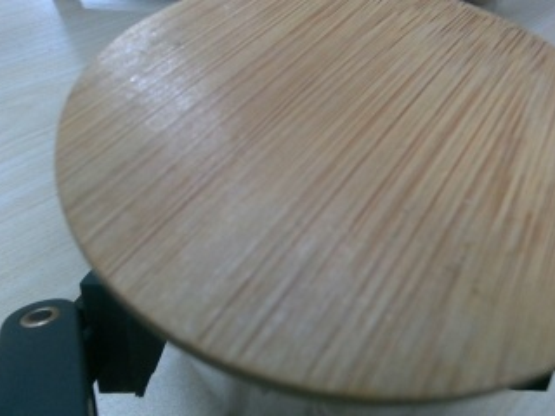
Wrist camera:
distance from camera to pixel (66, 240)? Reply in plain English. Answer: From where the picture was taken, pixel (66, 240) is about 15.1 cm away.
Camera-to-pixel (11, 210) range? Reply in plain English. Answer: The photo places pixel (11, 210) at a depth of 15.7 cm.
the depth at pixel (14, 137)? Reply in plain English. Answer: Along the camera's viewing axis, pixel (14, 137) is 18.1 cm out.
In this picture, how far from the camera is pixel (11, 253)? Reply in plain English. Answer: The distance between the camera and pixel (11, 253) comes out to 14.6 cm.
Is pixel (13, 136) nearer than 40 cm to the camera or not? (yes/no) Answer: Yes
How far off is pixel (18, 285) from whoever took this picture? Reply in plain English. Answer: In this image, the depth of pixel (18, 285) is roughly 13.9 cm.
